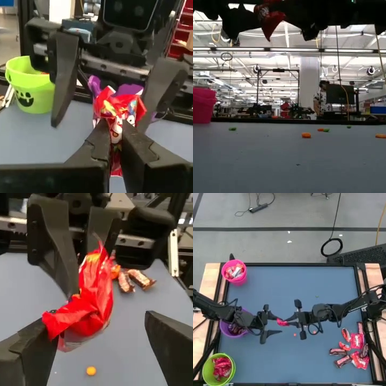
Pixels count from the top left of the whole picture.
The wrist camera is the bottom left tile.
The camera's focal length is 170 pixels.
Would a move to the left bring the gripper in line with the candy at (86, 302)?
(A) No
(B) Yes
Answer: B
